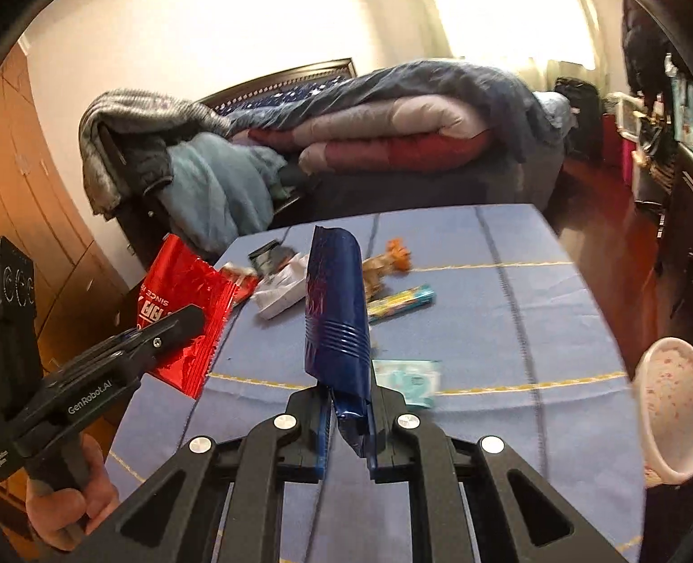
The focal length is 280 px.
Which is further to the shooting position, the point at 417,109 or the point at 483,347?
the point at 417,109

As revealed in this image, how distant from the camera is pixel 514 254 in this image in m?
0.290

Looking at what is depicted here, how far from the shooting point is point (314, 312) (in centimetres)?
9.8

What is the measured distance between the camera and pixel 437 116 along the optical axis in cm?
40.5

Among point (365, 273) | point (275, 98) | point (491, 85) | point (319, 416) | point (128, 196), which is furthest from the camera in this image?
point (275, 98)

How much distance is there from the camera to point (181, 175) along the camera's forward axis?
1.822 ft

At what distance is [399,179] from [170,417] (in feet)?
1.937

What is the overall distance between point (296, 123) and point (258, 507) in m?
0.883

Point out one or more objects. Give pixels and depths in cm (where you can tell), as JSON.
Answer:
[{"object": "pink speckled bowl", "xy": [668, 411]}, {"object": "blue tablecloth", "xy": [506, 312], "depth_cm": 23.4}, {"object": "small colourful candy wrapper", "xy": [400, 300], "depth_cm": 27.0}, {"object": "pale green packet", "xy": [409, 380], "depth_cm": 19.9}]

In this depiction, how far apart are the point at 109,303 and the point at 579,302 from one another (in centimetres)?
185.6

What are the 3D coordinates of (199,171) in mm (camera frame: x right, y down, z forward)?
(-367, -281, 585)

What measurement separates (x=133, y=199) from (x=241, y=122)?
0.666 meters

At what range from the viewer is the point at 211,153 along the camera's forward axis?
0.621 metres

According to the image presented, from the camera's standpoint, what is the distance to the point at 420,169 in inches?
19.92

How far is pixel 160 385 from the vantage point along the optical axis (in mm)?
279

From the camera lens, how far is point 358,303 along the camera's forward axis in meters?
0.098

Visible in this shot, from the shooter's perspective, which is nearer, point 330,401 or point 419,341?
point 330,401

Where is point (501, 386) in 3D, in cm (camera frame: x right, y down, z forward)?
(12.4, 8.1, 18.3)
